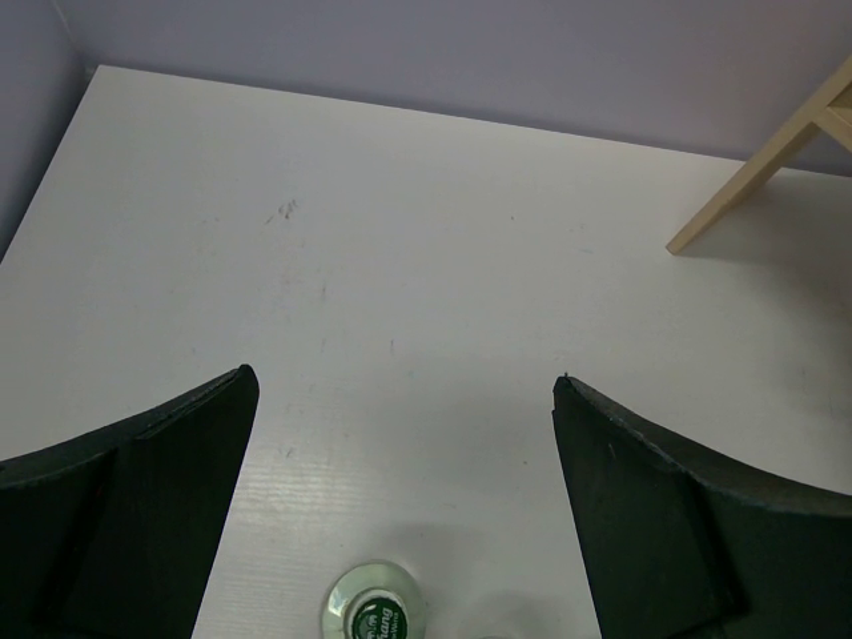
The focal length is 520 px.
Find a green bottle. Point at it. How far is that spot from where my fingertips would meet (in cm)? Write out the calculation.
Where the fingertips would meet: at (403, 385), depth ≈ 14.9 cm
Green bottle: at (374, 602), depth ≈ 25.5 cm
Ahead = object depth - fingertip depth = 25.5 - 14.9 = 10.6 cm
Right of the fingertips ≈ -1.8 cm
Down from the fingertips ≈ 12.0 cm
Total distance = sqrt(ahead^2 + right^2 + down^2) = sqrt(10.6^2 + (-1.8)^2 + 12.0^2) = 16.1 cm
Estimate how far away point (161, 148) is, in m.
0.561
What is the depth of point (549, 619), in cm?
41.3
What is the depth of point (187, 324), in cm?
47.9
